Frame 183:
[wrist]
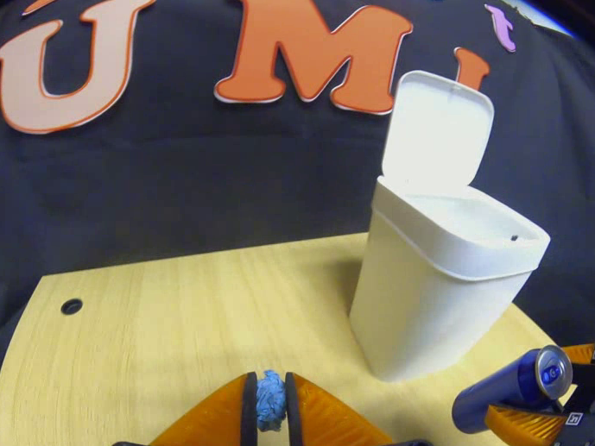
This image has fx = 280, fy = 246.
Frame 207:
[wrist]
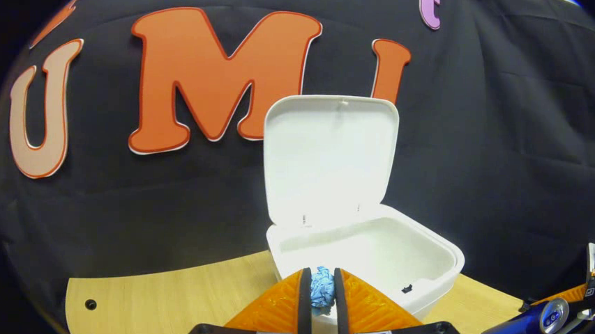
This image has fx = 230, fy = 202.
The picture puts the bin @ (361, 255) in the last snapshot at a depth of 36.9 centimeters.
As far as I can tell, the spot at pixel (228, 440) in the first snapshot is 5.8 centimeters from the camera.
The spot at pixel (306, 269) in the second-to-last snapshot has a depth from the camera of 63.0 centimeters.
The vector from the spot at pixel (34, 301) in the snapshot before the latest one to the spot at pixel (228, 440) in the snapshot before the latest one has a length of 65.5 centimeters.
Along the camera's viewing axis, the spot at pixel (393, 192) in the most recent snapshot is 66.8 centimeters out.
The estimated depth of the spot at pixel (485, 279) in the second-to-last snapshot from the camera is 25.3 centimeters.
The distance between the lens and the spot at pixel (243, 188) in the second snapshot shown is 46.9 centimeters.
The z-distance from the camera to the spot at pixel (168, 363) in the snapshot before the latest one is 34.8 centimeters.
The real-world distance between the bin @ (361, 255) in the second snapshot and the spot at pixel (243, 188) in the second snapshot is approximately 28.7 centimeters.
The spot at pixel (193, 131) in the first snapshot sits 41.3 centimeters from the camera.
